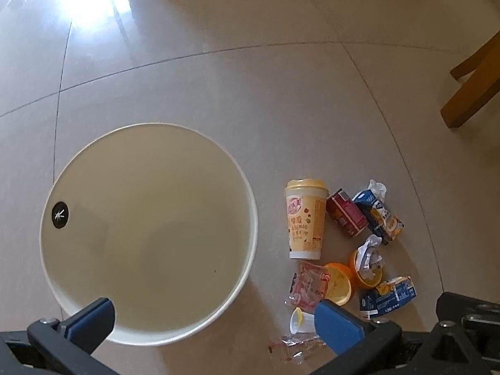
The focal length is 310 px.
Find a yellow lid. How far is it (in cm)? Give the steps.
Pixel: (304, 182)
Edges: (287, 183), (324, 184)
Size in the image = √((324 − 287)² + (184 − 183)²) = 37 px
Actual size ≈ 6.7 cm
Distance from the camera = focal length × actual size ÷ size in the image = 310 × 6.7 ÷ 37 = 56.1 cm
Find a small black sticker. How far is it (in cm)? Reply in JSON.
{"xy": [59, 213], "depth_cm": 32.6}
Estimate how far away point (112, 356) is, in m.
0.501
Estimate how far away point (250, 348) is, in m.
0.498
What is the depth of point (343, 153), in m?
0.580
